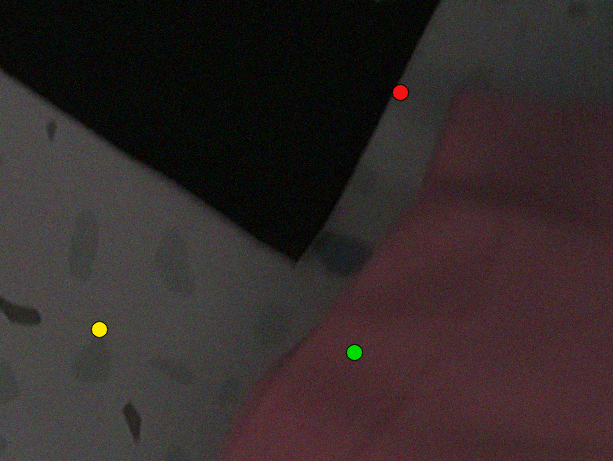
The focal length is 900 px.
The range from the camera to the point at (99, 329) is 25.4 centimeters.
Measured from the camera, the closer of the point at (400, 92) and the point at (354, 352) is the point at (354, 352).
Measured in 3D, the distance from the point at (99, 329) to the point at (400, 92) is 10.6 centimeters.
